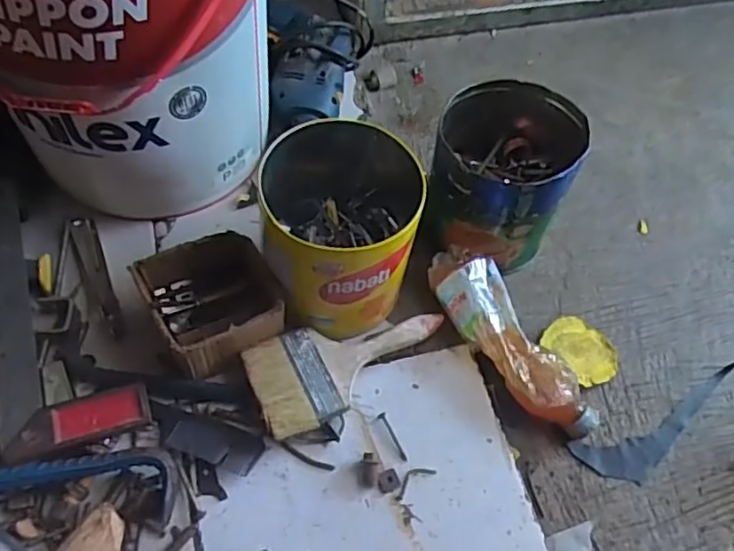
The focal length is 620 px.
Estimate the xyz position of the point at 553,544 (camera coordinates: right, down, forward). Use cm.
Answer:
(16.7, 24.1, 56.0)

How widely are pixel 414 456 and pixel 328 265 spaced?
196 millimetres

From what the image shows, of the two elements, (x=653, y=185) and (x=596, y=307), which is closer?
(x=596, y=307)

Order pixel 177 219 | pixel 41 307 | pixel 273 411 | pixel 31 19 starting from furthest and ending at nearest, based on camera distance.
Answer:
pixel 177 219 > pixel 41 307 > pixel 273 411 > pixel 31 19

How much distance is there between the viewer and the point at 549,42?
938 mm

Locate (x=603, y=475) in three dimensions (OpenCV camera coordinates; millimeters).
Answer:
(226, 190, 594)

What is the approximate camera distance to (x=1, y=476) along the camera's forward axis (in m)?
0.52

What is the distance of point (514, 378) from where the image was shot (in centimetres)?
59.6

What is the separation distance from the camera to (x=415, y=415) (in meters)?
0.60

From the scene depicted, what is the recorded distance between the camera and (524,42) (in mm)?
928

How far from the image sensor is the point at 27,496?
0.52 m

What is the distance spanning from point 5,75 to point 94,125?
0.254 ft

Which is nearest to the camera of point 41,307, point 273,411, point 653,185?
point 273,411

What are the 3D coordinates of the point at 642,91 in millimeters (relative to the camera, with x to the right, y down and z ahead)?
(382, -254, 867)

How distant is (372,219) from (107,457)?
0.33 metres

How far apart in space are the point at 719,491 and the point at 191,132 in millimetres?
608

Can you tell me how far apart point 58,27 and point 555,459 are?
0.57 m

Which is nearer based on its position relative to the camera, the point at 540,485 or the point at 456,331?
the point at 540,485

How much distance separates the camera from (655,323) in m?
0.69

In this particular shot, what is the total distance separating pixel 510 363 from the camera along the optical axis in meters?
0.60

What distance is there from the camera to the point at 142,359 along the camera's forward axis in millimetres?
600

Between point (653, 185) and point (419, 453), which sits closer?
point (419, 453)

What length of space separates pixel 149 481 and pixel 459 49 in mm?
682
